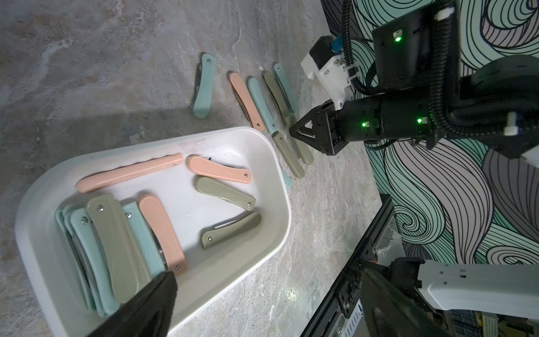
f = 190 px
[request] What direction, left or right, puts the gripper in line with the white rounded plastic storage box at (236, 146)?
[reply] Left
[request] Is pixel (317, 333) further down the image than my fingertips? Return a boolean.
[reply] True
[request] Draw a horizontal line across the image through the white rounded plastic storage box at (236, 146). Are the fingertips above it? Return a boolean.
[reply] False
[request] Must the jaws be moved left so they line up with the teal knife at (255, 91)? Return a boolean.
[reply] True
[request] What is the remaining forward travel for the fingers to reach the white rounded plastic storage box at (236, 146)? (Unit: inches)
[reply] Approx. 8.7 in
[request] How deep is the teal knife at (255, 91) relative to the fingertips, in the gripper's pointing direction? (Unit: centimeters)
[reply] Approx. 30.5 cm
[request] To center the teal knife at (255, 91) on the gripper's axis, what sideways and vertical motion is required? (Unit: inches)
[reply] 0.7 in to the left / 2.1 in up
